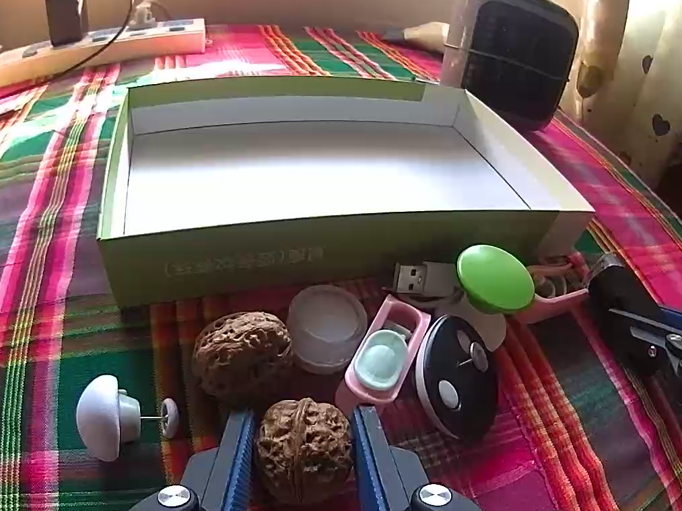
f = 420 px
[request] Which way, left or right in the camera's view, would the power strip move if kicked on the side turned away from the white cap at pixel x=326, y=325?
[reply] Right.
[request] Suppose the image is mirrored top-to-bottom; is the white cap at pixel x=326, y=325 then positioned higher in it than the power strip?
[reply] Yes.
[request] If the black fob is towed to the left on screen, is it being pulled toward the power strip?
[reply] Yes.
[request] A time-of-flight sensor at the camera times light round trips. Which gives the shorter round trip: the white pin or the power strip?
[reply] The white pin.
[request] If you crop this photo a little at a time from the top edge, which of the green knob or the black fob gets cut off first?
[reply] The green knob.
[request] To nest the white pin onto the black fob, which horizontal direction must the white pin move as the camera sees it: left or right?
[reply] Right.
